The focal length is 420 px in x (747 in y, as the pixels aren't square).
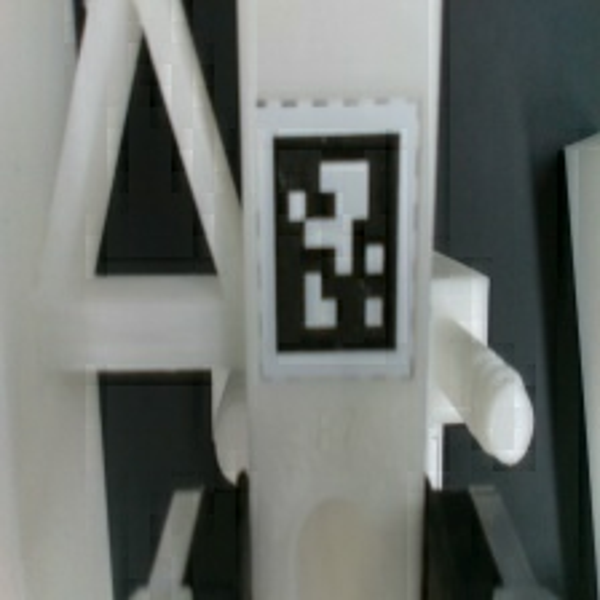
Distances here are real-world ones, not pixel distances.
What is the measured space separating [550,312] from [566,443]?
43 mm

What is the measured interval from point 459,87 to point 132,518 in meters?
0.213

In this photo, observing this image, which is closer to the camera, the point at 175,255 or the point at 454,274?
the point at 454,274

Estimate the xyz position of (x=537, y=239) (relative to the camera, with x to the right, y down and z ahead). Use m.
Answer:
(0.123, -0.016, 0.224)

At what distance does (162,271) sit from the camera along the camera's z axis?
0.219 meters

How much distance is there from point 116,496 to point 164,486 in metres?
0.025

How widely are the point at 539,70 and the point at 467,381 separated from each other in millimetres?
140

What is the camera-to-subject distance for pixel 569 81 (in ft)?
0.717

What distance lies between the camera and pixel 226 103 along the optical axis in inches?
8.36

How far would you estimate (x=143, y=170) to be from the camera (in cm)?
21.4

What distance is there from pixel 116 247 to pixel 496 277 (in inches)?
7.80

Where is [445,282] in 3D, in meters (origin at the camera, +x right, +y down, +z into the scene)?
(0.052, -0.003, 0.155)

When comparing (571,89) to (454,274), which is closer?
(454,274)

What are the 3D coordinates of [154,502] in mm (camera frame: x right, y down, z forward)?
(-81, 62, 227)

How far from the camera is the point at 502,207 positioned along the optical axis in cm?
22.2

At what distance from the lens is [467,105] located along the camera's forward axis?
21.7cm

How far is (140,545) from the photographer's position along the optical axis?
228 millimetres

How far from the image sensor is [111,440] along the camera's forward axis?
8.77 inches

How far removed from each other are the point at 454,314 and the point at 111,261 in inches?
6.53

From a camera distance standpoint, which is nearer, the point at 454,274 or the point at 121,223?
the point at 454,274

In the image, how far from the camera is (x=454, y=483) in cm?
23.3
